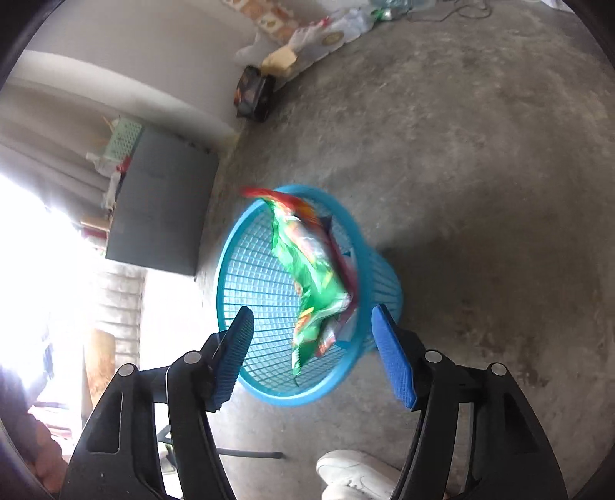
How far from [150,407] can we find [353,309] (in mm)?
175

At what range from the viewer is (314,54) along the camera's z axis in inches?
26.00

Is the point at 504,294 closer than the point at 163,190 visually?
Yes

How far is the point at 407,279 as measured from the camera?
0.387 metres

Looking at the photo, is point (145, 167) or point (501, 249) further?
point (145, 167)

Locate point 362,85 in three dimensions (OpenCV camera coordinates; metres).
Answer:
(0.134, -0.468, 0.532)

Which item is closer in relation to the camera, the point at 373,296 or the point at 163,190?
the point at 373,296

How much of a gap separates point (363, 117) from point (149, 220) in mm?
823

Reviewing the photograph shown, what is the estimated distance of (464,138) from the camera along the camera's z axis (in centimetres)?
34.6

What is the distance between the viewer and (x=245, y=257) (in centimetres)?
37.0

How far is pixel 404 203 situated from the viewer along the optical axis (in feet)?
1.358

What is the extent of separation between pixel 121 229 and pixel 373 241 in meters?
0.857

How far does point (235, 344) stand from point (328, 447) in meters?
0.507

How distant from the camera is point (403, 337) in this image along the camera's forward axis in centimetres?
8.8

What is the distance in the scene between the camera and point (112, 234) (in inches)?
24.90

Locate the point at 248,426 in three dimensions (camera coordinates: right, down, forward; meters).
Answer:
(-0.204, 0.541, 0.573)

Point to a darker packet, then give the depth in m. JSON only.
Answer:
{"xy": [342, 262], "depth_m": 0.208}

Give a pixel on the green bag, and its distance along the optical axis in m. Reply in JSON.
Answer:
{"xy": [308, 269], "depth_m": 0.220}

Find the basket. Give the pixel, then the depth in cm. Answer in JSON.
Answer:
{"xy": [250, 289], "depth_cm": 37.9}

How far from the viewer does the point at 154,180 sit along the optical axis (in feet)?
2.491
